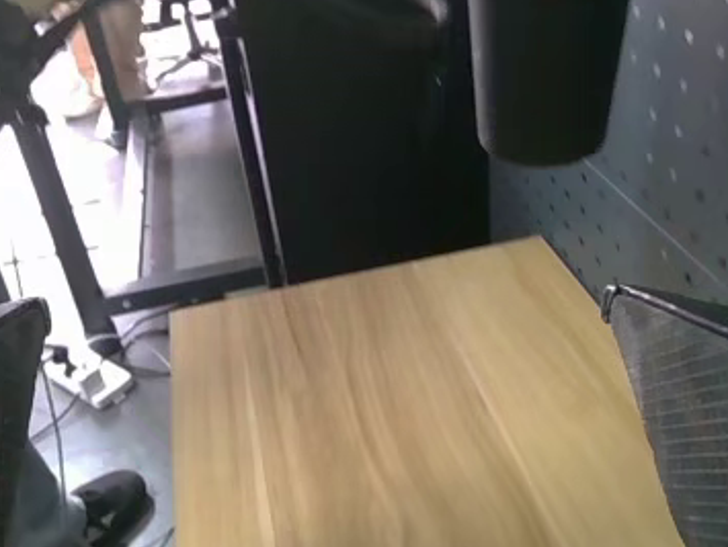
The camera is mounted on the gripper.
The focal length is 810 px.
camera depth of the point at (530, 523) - 407 millimeters
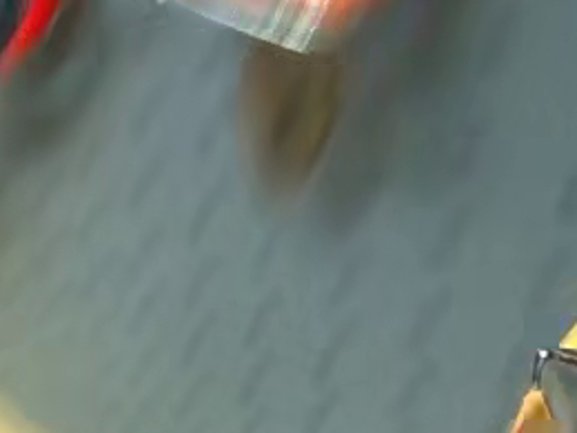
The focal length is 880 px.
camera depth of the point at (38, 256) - 335 millimeters
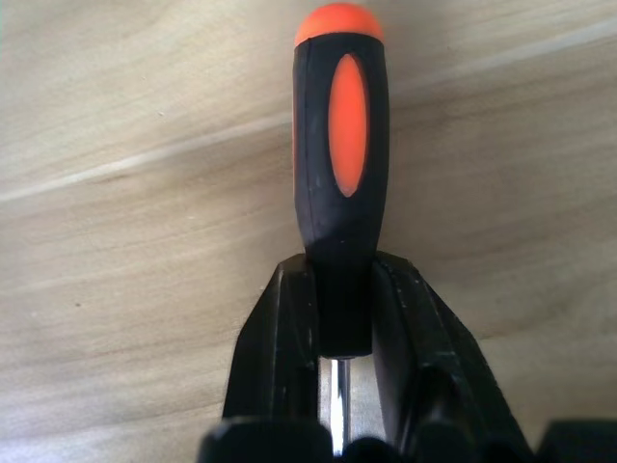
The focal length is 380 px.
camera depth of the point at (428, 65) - 107 millimeters
